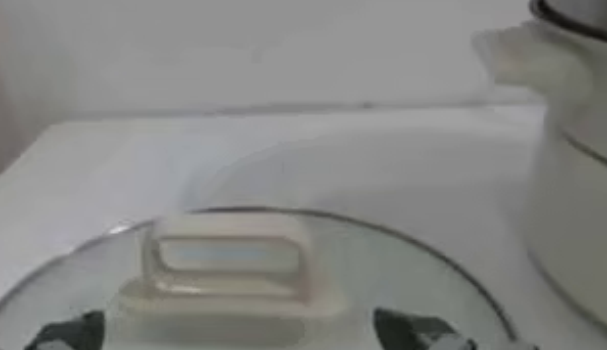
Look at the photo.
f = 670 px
Input: Depth reading at the spot at pixel [274, 125]? (Unit: millimetres)
Output: Roughly 657 millimetres.
Input: Depth reading at the spot at pixel [383, 277]? (Unit: millimetres)
Output: Roughly 413 millimetres.
Input: Depth reading at the spot at pixel [299, 232]? (Unit: millimetres)
Output: Roughly 334 millimetres.
Input: Depth reading at the spot at pixel [172, 252]? (Unit: millimetres)
Output: Roughly 342 millimetres.
Input: Depth reading at the spot at pixel [499, 236]? (Unit: millimetres)
Output: Roughly 460 millimetres.
